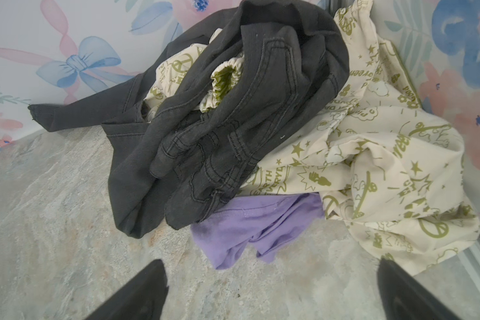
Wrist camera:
> How far is it, along the gripper's heading, from the fingertips to the black garment at (185, 159)? Use a full sentence.
Along the tool axis, the black garment at (185, 159) sits beyond the tool tip by 18.0 centimetres.
> What left-right shift would put the TCP in line with the cloth at (266, 222)? Use a full sentence.
Laterally, the cloth at (266, 222) lies away from the gripper tips by 0.5 centimetres left.
> After a 9.2 centimetres push forward along its pointing axis, is the end effector still shy of the cloth at (266, 222)?
Yes
> Left or right: where is the black garment at (185, 159) relative to the jaws? Use a full sentence.
In this image, the black garment at (185, 159) sits on the gripper's left.
